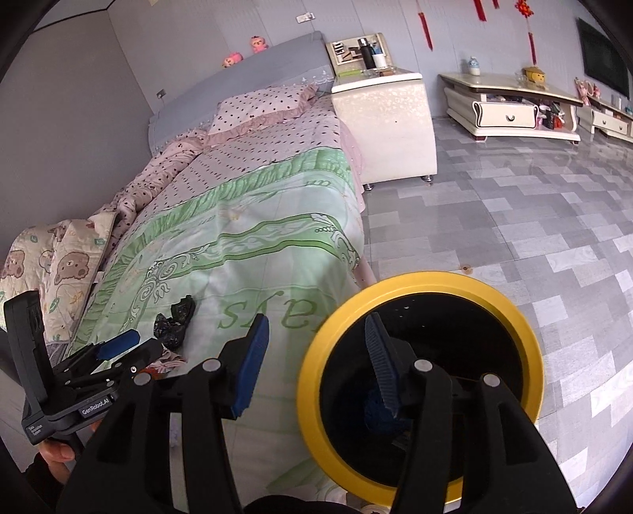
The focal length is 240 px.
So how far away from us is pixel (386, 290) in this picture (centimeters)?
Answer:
Close to 28.9 centimeters.
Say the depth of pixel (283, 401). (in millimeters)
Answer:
Close to 256 millimeters.
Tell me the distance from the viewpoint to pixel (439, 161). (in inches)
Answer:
That's 52.5 inches.
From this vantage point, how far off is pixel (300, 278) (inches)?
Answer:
It's 15.0 inches away.
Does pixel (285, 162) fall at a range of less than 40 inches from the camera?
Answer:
yes
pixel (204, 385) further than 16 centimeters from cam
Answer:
no
